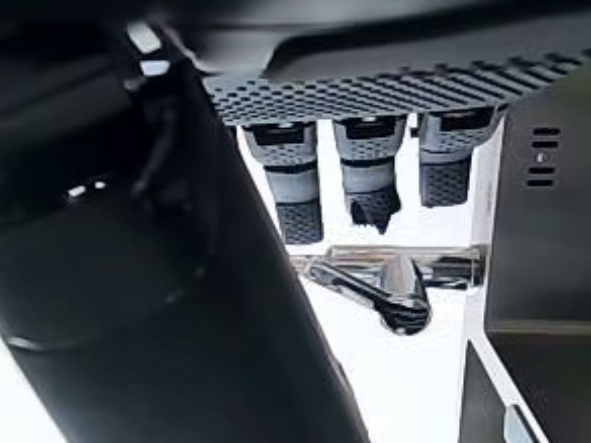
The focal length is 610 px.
how far is the point at (189,363) from the point at (282,31) in real life
In mm, please.
Answer: 33 millimetres
What's the camera depth reading for the point at (517,94) (mm)?
Answer: 91 millimetres
Find the depth of the point at (223,284). In mm, please.
Answer: 60 millimetres
At what distance from the camera does the point at (152,373) appear (mm)?
Answer: 60 millimetres
Need depth of the point at (189,363) from the camera. In mm, please.
Answer: 60 millimetres
How far do you reckon the point at (509,158) is from the point at (219,282) (mm)?
Answer: 428 millimetres
Less than 200 millimetres between the lens and the point at (509,158)?
Answer: no
